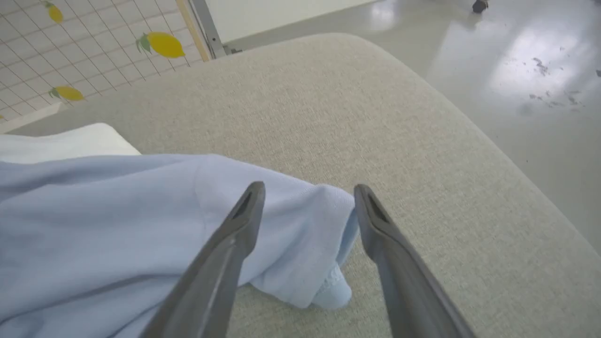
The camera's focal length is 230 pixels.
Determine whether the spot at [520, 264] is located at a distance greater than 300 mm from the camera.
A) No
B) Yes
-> A
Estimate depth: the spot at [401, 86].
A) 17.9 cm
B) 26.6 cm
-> B
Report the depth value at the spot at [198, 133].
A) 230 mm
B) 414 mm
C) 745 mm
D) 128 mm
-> A
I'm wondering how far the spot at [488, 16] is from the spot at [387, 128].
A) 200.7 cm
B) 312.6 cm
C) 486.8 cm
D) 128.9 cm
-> D
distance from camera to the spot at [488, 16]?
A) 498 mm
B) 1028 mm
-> B
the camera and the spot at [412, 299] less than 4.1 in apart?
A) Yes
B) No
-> A
